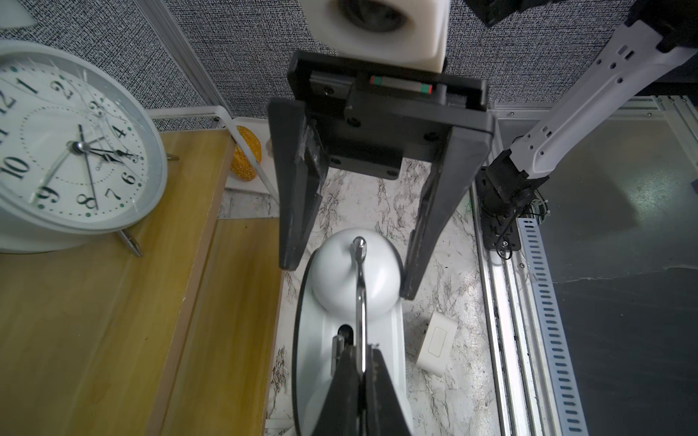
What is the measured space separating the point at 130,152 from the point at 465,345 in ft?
1.702

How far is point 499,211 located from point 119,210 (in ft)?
1.878

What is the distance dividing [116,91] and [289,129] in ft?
0.471

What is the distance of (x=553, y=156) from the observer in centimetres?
37.7

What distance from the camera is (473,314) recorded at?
0.464m

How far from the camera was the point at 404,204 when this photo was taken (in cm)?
56.8

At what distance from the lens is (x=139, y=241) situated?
19.1 cm

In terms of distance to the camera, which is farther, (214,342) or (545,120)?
(545,120)

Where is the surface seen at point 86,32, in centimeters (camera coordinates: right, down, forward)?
(-48.6, -31.8, 43.7)

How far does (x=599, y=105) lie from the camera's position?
309 mm

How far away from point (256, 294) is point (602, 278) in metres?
0.640

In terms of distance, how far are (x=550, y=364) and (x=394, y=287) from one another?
19.30 inches

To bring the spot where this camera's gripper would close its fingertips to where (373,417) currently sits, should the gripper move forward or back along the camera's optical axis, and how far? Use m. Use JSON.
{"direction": "back", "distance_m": 0.034}

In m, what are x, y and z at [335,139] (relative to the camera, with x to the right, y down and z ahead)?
(-0.013, -0.044, 0.140)

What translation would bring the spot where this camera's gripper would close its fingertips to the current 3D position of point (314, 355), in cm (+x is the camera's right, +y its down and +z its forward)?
(-1.9, 0.4, 1.0)

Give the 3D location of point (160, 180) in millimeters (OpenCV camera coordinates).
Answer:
(-155, -30, 191)

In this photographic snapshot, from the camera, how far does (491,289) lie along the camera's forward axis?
481mm

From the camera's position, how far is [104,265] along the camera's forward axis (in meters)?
0.184

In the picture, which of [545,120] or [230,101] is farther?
[230,101]

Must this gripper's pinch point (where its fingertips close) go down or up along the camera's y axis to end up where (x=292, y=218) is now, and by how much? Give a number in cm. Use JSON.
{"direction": "up", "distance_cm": 5.2}

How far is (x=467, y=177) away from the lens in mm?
110

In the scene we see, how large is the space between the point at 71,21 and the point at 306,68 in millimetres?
608

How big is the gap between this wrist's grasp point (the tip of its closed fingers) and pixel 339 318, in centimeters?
1.9

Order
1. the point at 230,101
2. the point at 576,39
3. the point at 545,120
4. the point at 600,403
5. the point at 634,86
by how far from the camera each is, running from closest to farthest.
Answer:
the point at 634,86 < the point at 545,120 < the point at 600,403 < the point at 576,39 < the point at 230,101

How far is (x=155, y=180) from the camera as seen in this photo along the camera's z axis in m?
0.189

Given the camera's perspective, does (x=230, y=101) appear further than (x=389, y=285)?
Yes

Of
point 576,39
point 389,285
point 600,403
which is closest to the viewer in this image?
point 389,285
